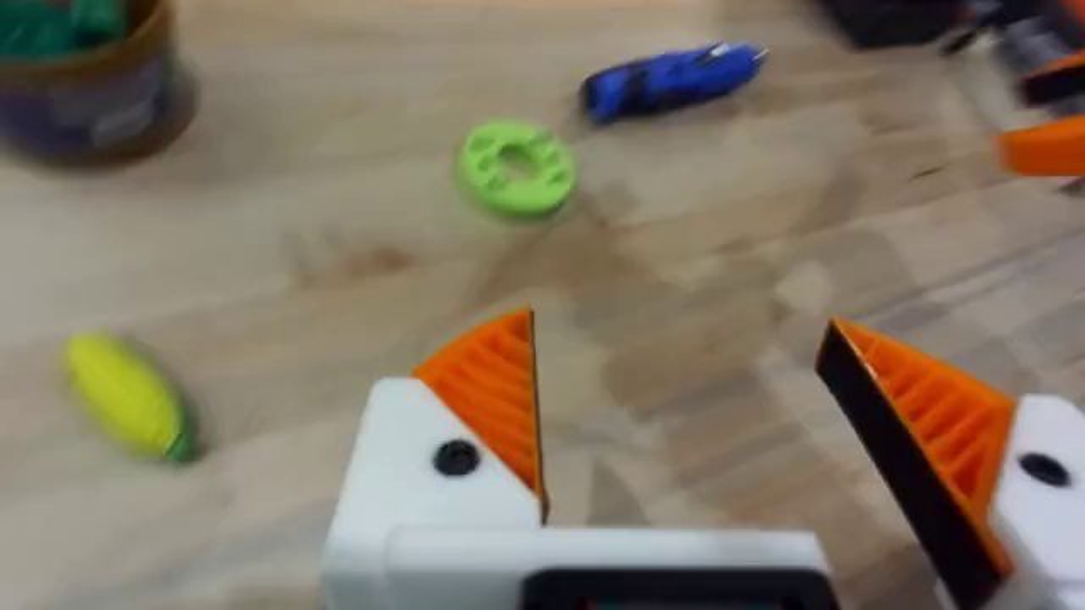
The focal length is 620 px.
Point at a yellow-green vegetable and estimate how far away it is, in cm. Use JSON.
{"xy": [129, 395], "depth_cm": 31.5}
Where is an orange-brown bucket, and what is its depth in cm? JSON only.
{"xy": [99, 104], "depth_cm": 34.6}
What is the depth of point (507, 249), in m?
0.46
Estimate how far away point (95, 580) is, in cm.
30.3
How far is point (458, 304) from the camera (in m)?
0.43
